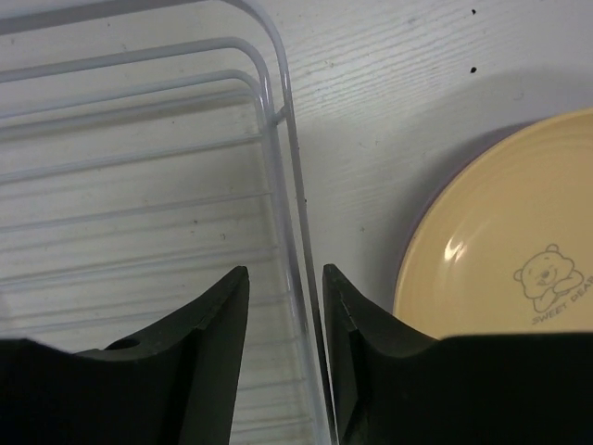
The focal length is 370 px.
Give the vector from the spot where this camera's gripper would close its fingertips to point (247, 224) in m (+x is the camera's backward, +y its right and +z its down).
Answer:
(-0.074, -0.026, -0.019)

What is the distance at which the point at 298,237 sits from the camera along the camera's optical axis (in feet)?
0.74

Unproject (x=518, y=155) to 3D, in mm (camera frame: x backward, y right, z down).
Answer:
(-192, 116, -37)

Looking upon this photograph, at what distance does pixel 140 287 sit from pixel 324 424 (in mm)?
160

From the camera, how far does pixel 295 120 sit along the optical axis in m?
0.21

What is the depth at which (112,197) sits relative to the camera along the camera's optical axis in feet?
0.72

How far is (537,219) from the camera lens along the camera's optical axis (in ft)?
0.68

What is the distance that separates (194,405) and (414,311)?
16.4cm

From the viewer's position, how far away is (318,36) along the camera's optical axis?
0.20 m

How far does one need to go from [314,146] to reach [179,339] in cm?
15.5

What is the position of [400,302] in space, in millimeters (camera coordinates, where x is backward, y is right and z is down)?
(-199, 56, 42)

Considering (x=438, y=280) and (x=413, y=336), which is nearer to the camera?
(x=413, y=336)

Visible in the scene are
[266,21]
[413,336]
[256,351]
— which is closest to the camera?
[413,336]

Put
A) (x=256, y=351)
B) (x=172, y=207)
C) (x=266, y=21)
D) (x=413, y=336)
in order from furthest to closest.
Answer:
(x=256, y=351) → (x=172, y=207) → (x=266, y=21) → (x=413, y=336)

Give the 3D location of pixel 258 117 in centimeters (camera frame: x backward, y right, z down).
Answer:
(-20.7, -2.3, -6.1)

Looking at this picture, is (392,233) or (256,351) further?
(256,351)

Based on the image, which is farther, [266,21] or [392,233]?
[392,233]

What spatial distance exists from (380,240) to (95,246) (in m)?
0.18

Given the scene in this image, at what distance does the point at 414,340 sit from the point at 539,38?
20.4 centimetres

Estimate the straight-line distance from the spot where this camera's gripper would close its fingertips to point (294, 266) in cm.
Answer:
8.1

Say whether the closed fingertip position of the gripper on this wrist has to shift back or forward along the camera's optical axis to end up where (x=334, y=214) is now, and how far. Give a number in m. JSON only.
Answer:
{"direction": "forward", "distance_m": 0.072}

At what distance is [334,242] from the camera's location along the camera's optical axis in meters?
0.23

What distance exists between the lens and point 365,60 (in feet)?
0.65

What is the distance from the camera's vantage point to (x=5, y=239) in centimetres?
22.7

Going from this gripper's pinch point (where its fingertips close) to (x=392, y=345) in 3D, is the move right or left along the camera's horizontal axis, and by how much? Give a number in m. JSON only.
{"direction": "right", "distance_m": 0.023}

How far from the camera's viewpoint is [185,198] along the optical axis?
22.0cm
